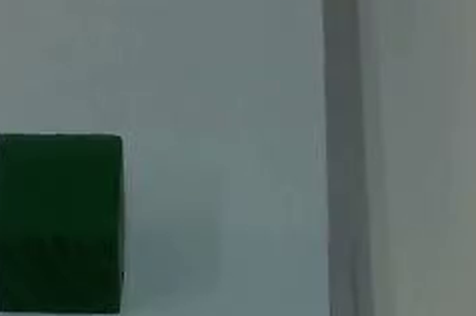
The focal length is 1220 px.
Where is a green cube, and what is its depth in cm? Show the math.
Location: (57, 185)
Opposite edges: (53, 135), (53, 313)
Size in the image = 313 - 135 = 178 px
True size ≈ 6.8 cm
Depth = focal length * true size / size in the image = 1220 * 6.8 / 178 = 46.6 cm
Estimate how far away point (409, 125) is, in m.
0.538
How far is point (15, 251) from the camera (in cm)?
44.0
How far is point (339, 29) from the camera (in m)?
0.576
